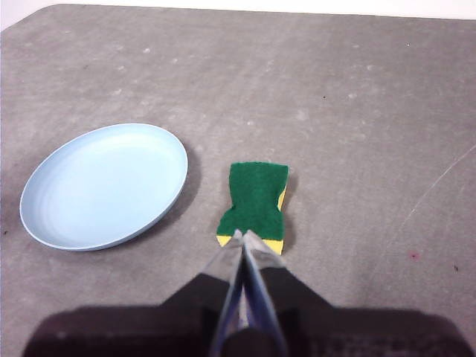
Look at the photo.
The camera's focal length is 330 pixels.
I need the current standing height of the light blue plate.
approx. 0.026 m

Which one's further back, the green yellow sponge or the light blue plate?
the light blue plate

